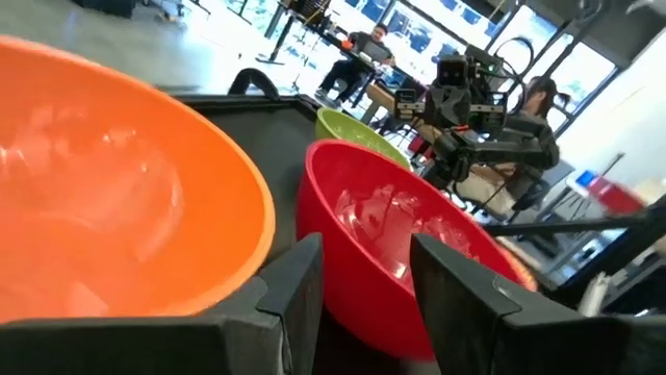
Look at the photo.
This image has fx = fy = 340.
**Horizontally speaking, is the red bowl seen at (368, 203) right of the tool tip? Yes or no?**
Yes

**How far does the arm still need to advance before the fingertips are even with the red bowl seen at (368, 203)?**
About 29.3 centimetres, forward only.

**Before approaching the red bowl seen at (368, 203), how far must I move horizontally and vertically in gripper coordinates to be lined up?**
It's 3.0 centimetres to the right and 10.2 centimetres down.

